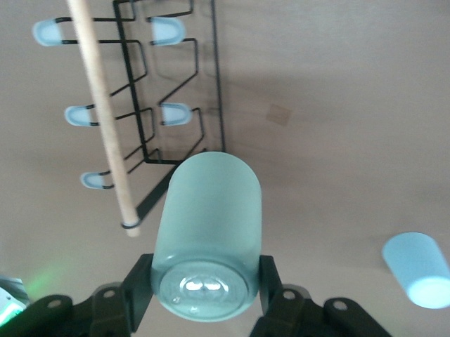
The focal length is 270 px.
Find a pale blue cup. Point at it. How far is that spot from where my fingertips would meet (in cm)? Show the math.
Where the fingertips would meet: at (208, 268), depth: about 16.4 cm
Pale blue cup: at (205, 265), depth: about 12.2 cm
Forward = object depth - fingertip depth = 12.2 - 16.4 = -4.2 cm
Right of the fingertips: about 0.1 cm
Down from the fingertips: about -1.7 cm
Distance = sqrt(forward^2 + right^2 + down^2) = sqrt((-4.2)^2 + 0.1^2 + (-1.7)^2) = 4.5 cm
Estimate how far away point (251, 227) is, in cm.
14.4
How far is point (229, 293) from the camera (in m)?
0.132
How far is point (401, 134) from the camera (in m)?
0.352
